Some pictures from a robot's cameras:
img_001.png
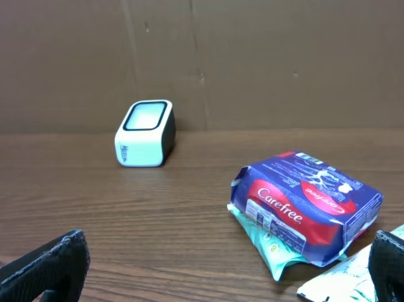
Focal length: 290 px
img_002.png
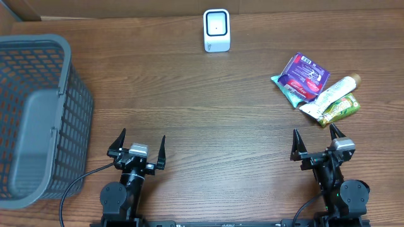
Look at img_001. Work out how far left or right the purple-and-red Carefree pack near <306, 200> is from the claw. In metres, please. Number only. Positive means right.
+0.074
